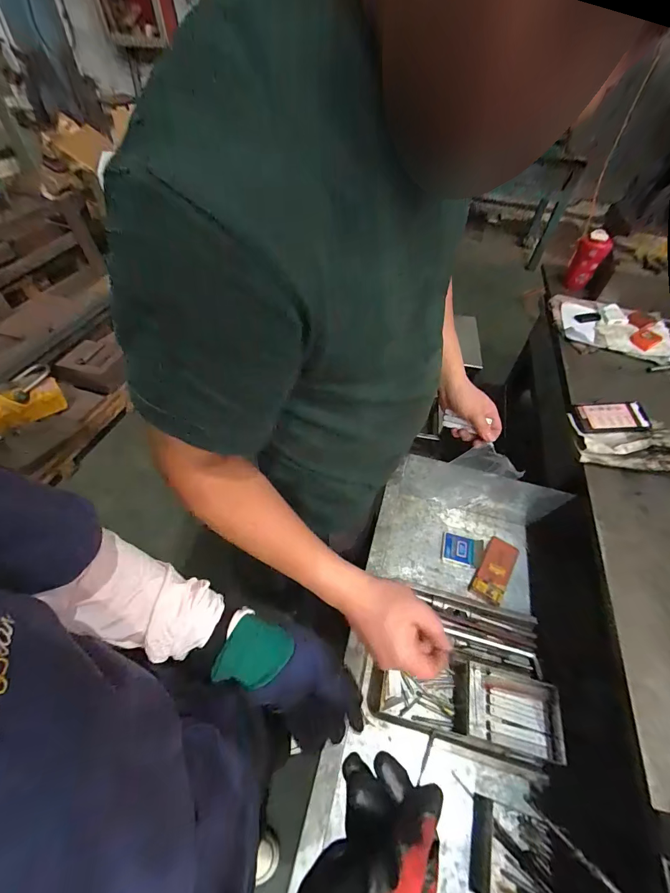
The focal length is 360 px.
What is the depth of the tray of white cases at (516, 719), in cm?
63.1
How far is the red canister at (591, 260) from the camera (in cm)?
115.8
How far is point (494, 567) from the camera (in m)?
0.786
